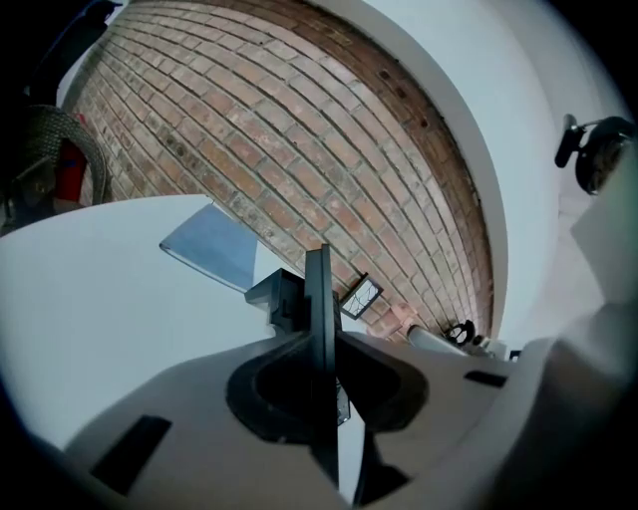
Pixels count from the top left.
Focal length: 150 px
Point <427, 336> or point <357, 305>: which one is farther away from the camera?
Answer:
point <357, 305>
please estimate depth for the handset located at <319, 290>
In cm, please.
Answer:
11.0cm
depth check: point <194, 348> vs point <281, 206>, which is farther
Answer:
point <281, 206>
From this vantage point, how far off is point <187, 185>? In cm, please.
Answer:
31.6cm
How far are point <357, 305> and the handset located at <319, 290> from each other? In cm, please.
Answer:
42.1cm
